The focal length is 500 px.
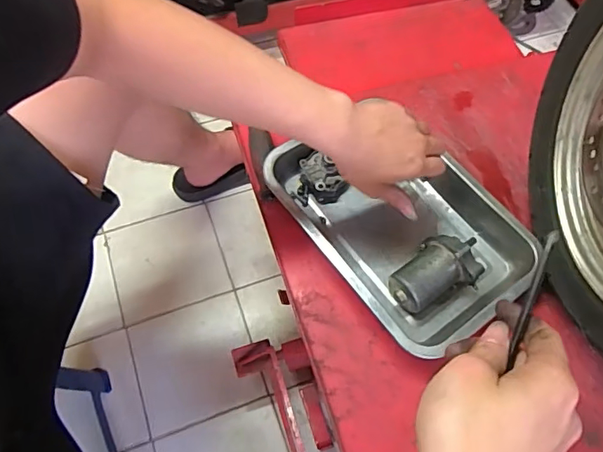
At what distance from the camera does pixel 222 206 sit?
1.000 meters

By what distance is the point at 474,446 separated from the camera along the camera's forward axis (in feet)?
0.772

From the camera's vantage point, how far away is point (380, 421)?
511mm

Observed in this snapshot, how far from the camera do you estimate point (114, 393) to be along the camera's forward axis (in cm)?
83.5

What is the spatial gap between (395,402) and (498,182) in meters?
0.321

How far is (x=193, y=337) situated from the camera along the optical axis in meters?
0.874

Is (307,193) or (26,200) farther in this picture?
(307,193)

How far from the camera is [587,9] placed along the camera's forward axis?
508 mm

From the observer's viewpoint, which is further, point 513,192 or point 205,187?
point 205,187

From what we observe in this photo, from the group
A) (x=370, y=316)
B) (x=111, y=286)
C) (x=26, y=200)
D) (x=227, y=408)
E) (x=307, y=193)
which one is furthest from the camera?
(x=111, y=286)

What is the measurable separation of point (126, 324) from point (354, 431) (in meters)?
0.518

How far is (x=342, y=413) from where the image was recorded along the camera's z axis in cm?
51.3

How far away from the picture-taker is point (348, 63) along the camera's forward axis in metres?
0.767

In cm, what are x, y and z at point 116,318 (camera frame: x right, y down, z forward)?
(-32.5, 16.3, 88.1)

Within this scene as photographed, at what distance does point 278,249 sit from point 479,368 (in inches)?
14.16

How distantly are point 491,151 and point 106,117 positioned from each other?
0.486m

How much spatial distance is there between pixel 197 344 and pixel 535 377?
0.696 metres

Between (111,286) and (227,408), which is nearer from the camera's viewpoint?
(227,408)

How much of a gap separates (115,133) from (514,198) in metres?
0.494

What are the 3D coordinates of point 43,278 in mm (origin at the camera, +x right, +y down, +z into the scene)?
(-252, 51, 493)

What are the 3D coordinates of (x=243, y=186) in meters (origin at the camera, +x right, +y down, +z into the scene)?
(-0.117, -0.081, 1.018)

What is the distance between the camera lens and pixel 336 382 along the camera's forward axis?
1.738 feet

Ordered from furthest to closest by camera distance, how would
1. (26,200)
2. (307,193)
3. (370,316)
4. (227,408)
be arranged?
(227,408), (307,193), (370,316), (26,200)
